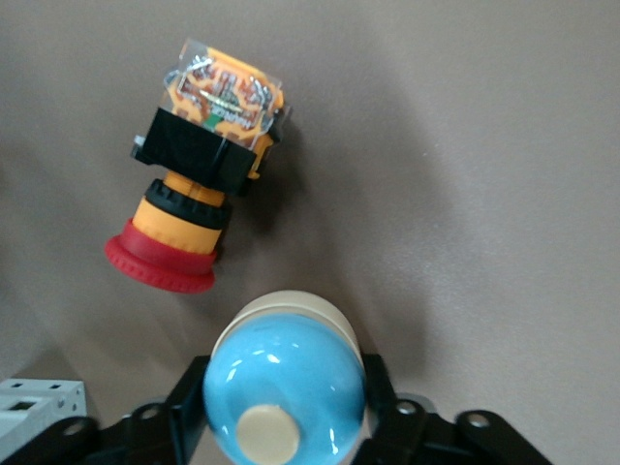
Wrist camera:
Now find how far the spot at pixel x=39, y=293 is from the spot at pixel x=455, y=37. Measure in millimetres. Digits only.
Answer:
196
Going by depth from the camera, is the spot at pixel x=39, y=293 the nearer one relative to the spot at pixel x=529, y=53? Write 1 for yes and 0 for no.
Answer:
0
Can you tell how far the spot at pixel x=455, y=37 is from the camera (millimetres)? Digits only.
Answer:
132
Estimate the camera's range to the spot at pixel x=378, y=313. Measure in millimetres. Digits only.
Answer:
148
